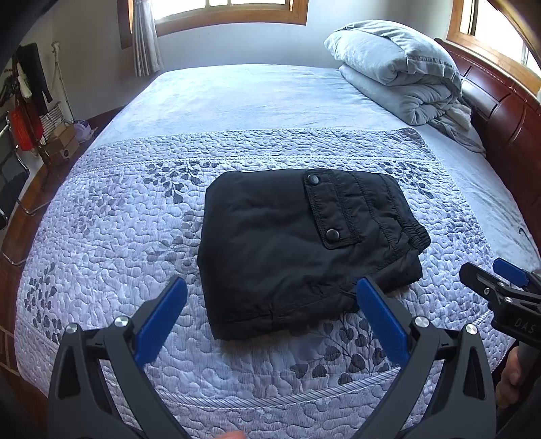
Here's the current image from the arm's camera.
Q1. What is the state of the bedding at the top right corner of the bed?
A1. It is folded into a pile.

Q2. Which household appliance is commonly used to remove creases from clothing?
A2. A clothes iron

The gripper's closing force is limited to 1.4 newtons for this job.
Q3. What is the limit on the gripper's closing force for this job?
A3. 1.4 newtons

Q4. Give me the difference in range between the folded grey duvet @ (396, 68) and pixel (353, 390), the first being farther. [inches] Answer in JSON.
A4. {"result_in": 15.1}

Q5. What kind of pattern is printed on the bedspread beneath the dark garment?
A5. Floral

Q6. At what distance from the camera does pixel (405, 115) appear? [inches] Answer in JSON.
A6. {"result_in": 27.3}

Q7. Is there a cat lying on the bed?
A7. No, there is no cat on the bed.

